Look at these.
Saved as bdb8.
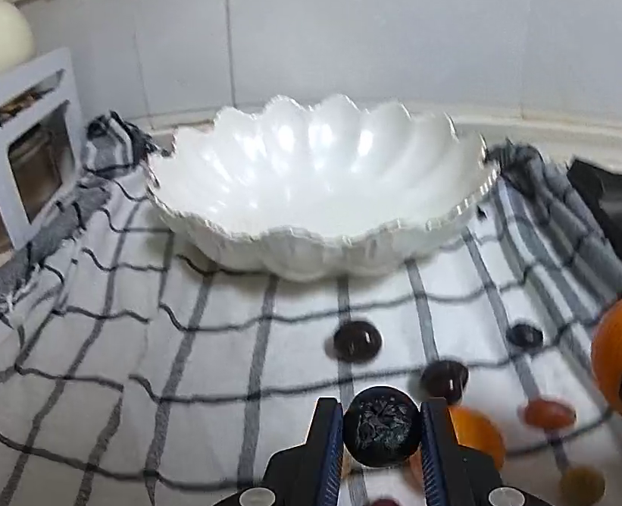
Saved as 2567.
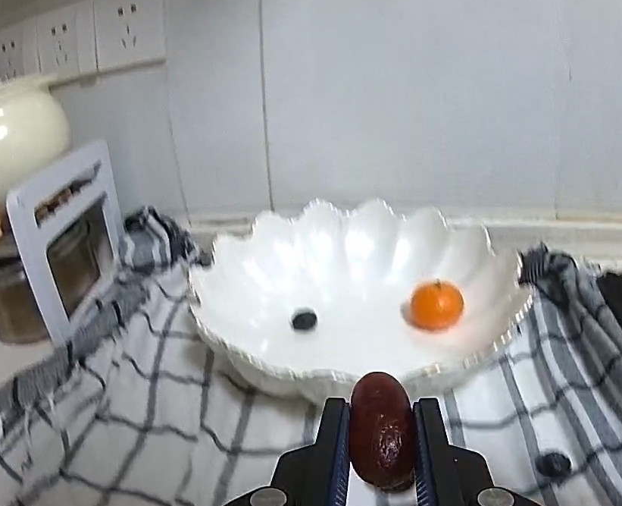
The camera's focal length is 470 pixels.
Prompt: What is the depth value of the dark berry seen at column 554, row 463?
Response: Maybe 24.3 centimetres.

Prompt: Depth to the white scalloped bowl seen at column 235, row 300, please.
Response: 40.9 centimetres or so.

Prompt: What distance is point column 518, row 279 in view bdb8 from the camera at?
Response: The camera is 32.1 centimetres from point column 518, row 279 in view bdb8.

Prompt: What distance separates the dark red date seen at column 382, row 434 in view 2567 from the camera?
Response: Its depth is about 10.8 centimetres.

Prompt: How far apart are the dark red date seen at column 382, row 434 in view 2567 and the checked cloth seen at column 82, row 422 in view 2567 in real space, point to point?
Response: About 30.5 centimetres.

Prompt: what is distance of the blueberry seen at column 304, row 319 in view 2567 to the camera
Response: 40.2 centimetres from the camera.

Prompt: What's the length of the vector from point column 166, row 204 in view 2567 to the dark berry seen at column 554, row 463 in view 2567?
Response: Roughly 48.1 centimetres.

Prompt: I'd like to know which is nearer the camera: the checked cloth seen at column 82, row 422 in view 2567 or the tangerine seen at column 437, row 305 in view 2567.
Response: The checked cloth, by the look of it.

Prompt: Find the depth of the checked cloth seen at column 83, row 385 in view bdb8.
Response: Maybe 26.4 centimetres.

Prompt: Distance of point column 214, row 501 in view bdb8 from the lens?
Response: 19.9 centimetres from the camera.

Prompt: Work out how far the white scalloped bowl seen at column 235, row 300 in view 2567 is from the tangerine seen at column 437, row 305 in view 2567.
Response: About 17.6 centimetres, straight-line.

